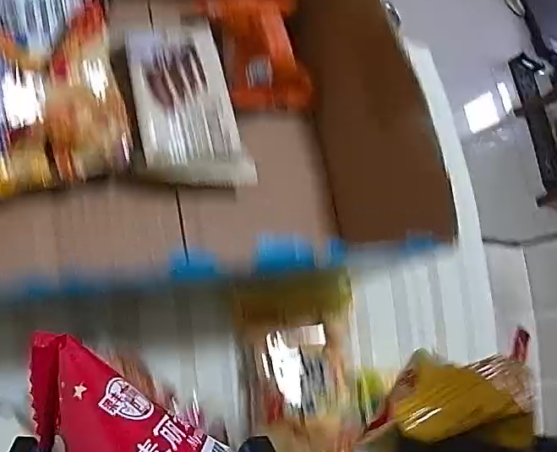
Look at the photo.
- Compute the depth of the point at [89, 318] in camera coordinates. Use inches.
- 11.5 inches from the camera.
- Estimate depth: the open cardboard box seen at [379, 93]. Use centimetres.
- Depth: 33.2 centimetres.
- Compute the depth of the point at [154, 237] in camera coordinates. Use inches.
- It's roughly 12.5 inches from the lens.
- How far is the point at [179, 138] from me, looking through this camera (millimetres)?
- Estimated at 313 millimetres.
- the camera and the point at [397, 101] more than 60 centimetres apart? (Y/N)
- N
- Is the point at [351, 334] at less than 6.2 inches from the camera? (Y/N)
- N
